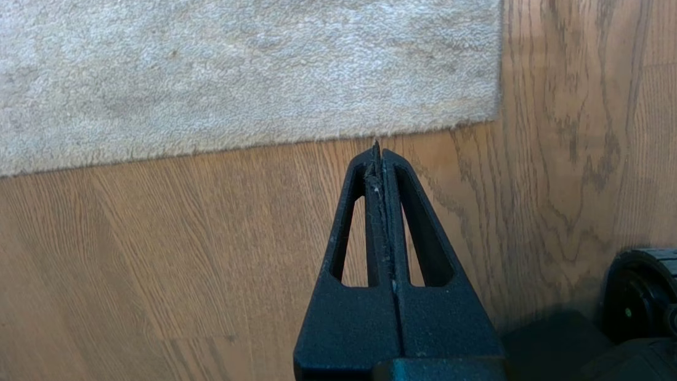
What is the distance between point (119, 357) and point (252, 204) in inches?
14.20

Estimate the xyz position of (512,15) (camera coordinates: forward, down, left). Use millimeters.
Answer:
(401, -179, -178)

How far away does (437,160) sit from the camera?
46.9 centimetres

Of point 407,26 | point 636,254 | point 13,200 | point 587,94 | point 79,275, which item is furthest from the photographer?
point 79,275

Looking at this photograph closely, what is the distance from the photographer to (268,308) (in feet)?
1.871

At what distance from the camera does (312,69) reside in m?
0.420

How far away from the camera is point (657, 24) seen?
395 millimetres

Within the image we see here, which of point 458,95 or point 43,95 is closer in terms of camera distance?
point 458,95

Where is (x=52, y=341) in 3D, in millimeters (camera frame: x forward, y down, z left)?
(622, 234, 445)

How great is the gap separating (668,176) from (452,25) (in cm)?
32.1

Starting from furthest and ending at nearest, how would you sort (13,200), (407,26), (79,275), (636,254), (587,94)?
1. (79,275)
2. (13,200)
3. (636,254)
4. (587,94)
5. (407,26)

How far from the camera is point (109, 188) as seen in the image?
50.6 cm

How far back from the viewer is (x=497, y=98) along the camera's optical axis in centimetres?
42.5

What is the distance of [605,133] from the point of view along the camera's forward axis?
0.444 meters

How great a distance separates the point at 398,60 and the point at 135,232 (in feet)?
1.320

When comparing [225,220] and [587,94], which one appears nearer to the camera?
[587,94]

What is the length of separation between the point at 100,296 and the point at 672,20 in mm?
783

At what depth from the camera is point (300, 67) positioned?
42.0 cm

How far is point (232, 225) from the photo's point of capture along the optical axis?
0.517 m

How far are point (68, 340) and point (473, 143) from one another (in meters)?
0.662

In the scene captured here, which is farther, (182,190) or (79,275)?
(79,275)

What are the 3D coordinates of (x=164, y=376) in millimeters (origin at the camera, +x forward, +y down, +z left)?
(635, 295, 277)

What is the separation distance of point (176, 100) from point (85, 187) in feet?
0.601
